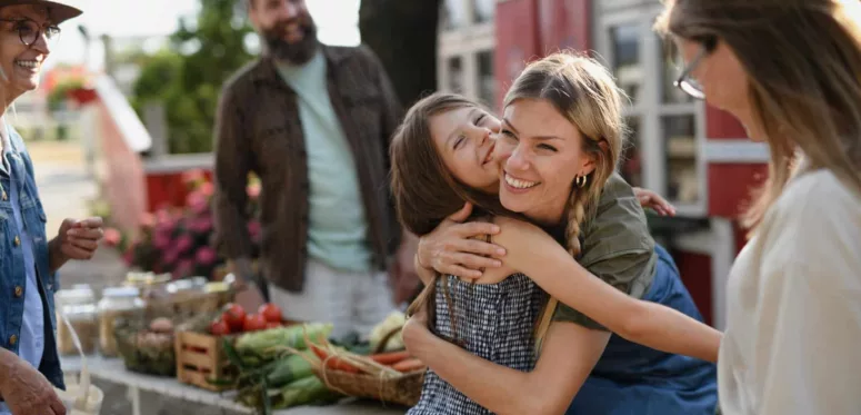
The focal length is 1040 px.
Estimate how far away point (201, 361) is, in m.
3.934
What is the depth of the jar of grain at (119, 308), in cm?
448.8
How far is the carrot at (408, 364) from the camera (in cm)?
352.8
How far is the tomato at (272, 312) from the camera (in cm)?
412.9
